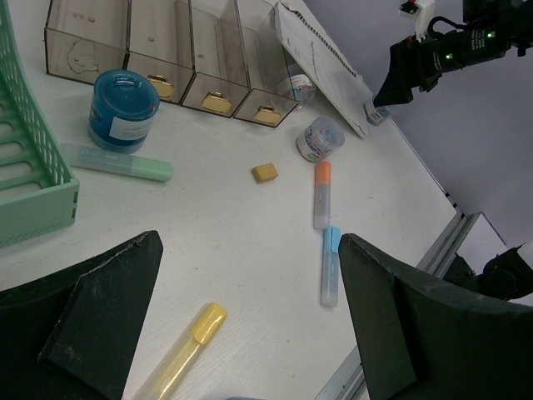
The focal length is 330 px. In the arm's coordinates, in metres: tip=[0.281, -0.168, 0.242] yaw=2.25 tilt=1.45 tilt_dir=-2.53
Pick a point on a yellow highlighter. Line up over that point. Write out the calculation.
Yellow highlighter: at (171, 371)
Where the gripper would land: (143, 323)
Offset right in the picture ≈ 0.030 m
Offset up in the picture ≈ -0.041 m
Picture right, in the arm's axes = (cos(yaw), sin(yaw)) = (cos(2.25), sin(2.25)) = (-0.628, 0.778)
Picture up, in the arm's axes = (-sin(yaw), cos(yaw)) = (-0.778, -0.628)
Move = offset right × picture right + offset up × picture up = 0.030 × (-0.628, 0.778) + (-0.041) × (-0.778, -0.628) = (0.013, 0.049) m
New position = tip + move = (0.281, -0.168) + (0.013, 0.049) = (0.294, -0.119) m
Length of the move = √(0.013² + 0.049²) = 0.051 m
Already lined up (within 0.02 m)? 0.051 ≥ 0.02, so no
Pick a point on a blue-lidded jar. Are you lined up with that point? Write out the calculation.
Blue-lidded jar: at (125, 106)
Where the gripper would land: (143, 323)
Offset right in the picture ≈ -0.070 m
Offset up in the picture ≈ 0.189 m
Picture right, in the arm's axes = (cos(yaw), sin(yaw)) = (cos(2.25), sin(2.25)) = (-0.628, 0.778)
Picture up, in the arm's axes = (-sin(yaw), cos(yaw)) = (-0.778, -0.628)
Move = offset right × picture right + offset up × picture up = -0.070 × (-0.628, 0.778) + 0.189 × (-0.778, -0.628) = (-0.103, -0.173) m
New position = tip + move = (0.281, -0.168) + (-0.103, -0.173) = (0.178, -0.341) m
Length of the move = √((-0.103)² + (-0.173)²) = 0.201 m
Lined up (within 0.02 m)? 0.201 ≥ 0.02, so no
